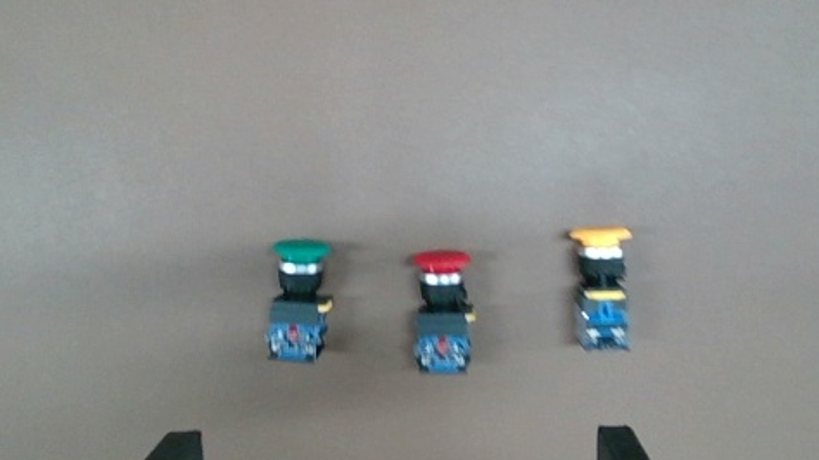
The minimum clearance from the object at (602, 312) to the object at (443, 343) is 2.6in.
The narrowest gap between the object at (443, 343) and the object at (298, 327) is 2.2in.
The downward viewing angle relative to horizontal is 83 deg.
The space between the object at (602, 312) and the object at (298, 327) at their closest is 6.2in.
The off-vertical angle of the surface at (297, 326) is 84 deg.
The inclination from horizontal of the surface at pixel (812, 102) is 0 deg.
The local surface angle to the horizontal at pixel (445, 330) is 6 deg.
